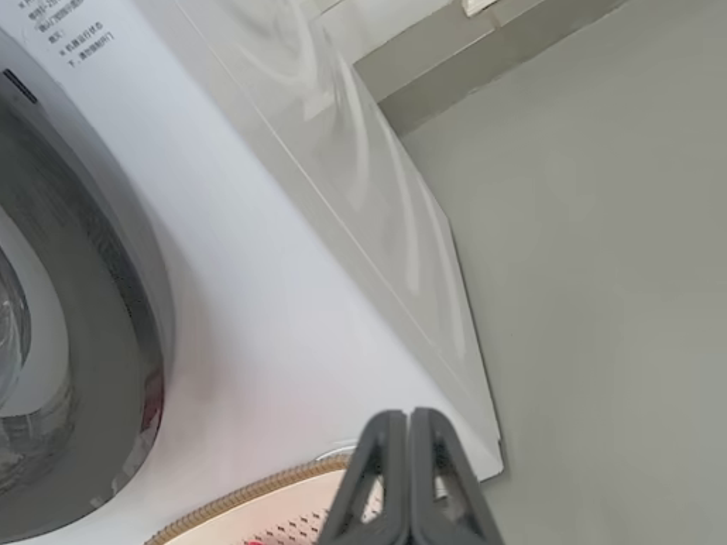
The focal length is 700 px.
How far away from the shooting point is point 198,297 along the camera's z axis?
1.526ft

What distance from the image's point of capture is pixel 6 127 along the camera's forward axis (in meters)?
0.357

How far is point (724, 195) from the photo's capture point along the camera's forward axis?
2.391 ft

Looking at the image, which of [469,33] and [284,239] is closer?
[284,239]

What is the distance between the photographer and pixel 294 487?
22.09 inches

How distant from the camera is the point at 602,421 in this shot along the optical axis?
23.75 inches

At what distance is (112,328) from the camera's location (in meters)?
0.432

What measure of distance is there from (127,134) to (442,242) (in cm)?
50.4

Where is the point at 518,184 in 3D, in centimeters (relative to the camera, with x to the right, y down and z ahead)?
(20.8, -11.6, 96.0)

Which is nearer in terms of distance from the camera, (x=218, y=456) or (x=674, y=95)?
(x=218, y=456)

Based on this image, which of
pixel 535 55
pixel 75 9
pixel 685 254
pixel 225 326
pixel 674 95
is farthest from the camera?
pixel 535 55

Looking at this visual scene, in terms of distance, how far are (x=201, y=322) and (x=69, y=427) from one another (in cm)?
13.0

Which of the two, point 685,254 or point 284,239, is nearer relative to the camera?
point 284,239

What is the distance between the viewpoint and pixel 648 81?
3.188 ft

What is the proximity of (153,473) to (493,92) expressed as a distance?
2.934 ft

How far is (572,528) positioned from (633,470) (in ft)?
0.230

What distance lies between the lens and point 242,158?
0.414 meters

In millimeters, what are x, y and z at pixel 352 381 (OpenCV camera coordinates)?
(-10, 83, 516)

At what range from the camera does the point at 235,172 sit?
16.47 inches

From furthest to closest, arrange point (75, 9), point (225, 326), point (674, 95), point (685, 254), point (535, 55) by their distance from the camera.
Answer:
point (535, 55)
point (674, 95)
point (685, 254)
point (225, 326)
point (75, 9)

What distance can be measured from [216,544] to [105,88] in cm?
39.6

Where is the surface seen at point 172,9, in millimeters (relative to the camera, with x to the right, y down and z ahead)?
(-106, -143, 411)

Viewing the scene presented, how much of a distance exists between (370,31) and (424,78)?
23.4 cm
